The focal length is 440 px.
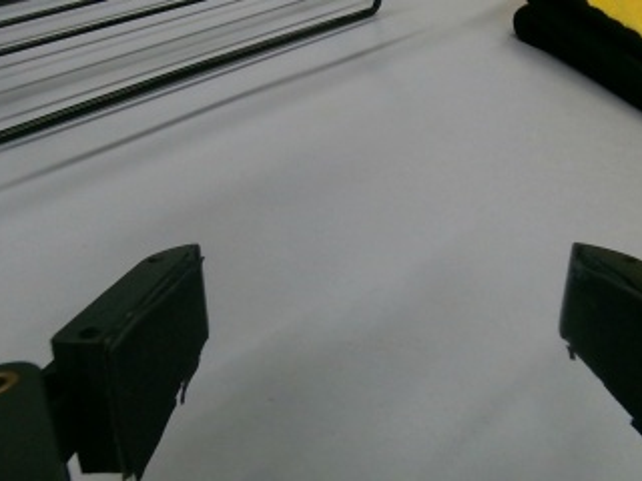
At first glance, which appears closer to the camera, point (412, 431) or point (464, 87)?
point (412, 431)

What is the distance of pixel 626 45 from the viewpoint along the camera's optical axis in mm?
198

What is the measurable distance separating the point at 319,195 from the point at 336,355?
63 mm

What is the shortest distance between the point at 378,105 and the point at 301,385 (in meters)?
0.13

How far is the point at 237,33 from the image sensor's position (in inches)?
8.89

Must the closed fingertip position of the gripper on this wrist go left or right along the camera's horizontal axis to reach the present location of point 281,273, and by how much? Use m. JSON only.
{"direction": "left", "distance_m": 0.027}

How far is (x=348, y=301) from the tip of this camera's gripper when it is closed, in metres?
0.03

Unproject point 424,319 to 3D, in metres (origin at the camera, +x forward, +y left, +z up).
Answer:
(0.138, -0.033, -0.025)

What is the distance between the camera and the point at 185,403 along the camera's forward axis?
12.3 cm

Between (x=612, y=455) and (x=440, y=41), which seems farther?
(x=440, y=41)

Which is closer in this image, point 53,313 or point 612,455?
point 612,455

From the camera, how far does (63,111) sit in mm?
190

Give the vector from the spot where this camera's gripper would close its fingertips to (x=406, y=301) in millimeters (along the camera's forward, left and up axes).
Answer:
(28, -14, -12)

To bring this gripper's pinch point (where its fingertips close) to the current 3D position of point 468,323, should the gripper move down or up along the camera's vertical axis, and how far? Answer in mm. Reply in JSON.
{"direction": "down", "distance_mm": 19}

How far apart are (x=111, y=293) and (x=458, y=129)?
0.523ft

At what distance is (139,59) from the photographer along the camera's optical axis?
0.697ft

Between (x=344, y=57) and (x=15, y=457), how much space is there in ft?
0.68

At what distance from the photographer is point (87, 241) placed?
0.504ft

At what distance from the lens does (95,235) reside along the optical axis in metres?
0.15

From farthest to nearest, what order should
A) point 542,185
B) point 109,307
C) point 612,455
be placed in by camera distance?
1. point 542,185
2. point 612,455
3. point 109,307

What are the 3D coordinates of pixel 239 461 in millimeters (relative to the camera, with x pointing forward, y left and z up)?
(115, 21, -58)

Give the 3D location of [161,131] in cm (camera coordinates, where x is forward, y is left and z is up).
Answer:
(18.5, 6.7, 4.6)

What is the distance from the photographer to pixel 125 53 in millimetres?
215

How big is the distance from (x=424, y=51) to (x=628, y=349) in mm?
187

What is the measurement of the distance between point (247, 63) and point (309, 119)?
0.05m

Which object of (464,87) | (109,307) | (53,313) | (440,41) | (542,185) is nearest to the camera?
(109,307)

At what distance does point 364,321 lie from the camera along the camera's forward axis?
0.14 m
